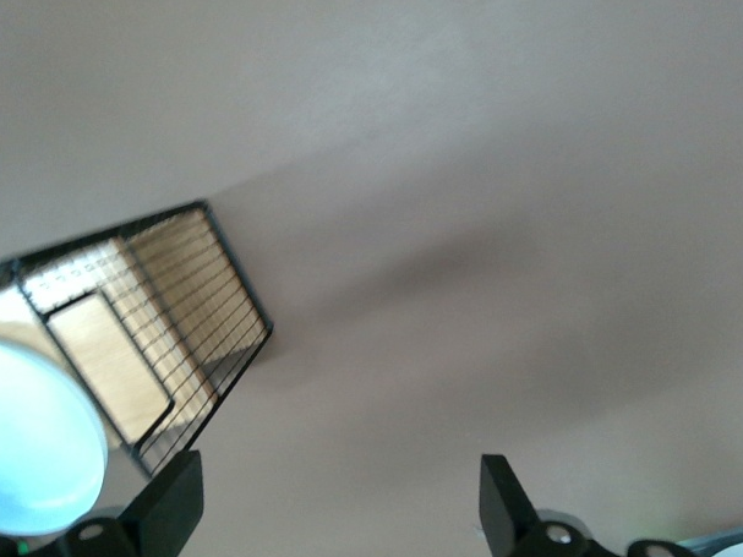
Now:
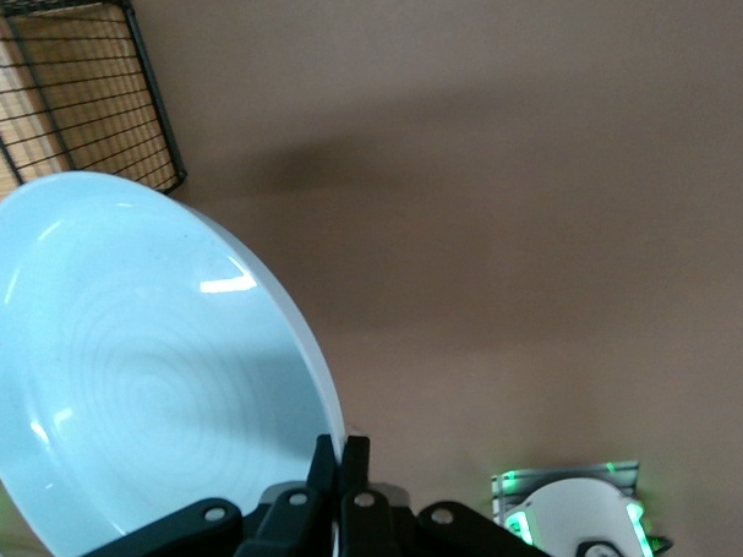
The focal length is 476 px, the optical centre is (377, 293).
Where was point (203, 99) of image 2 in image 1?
[276, 260]
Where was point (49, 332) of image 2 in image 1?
hidden
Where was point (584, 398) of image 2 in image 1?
[719, 446]
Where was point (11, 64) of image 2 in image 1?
[138, 284]
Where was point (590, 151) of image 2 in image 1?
[634, 206]
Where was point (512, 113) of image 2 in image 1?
[547, 195]
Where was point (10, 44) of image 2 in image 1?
[135, 269]
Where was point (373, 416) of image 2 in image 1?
hidden
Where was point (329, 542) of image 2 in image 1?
on the gripper
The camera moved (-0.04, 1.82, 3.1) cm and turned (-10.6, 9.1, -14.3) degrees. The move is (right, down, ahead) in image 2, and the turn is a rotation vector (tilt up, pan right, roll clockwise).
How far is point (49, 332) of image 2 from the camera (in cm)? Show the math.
Match in image 1: hidden, so can't triangulate
Estimated depth ≈ 20.5 cm
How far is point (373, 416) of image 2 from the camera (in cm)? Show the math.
Match in image 1: hidden, so can't triangulate
Estimated depth ≈ 60.7 cm
